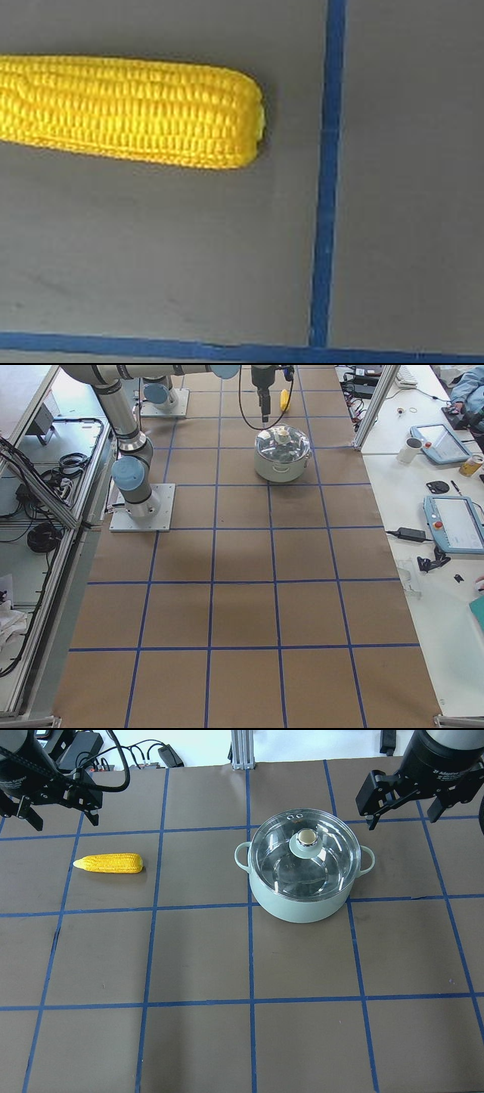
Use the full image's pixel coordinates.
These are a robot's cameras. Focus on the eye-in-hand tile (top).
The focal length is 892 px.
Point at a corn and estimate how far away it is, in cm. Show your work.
Pixel: (89, 111)
Opposite edges: (76, 153), (88, 56)
Span in the image = sqrt((88 - 76)**2 + (153 - 56)**2) = 98 px
Actual span ~ 4.7 cm
Depth = focal length * actual span / span in the image = 892 * 4.7 / 98 = 42.8 cm
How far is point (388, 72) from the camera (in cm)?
47.2
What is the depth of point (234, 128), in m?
0.430
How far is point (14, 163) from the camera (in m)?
0.479
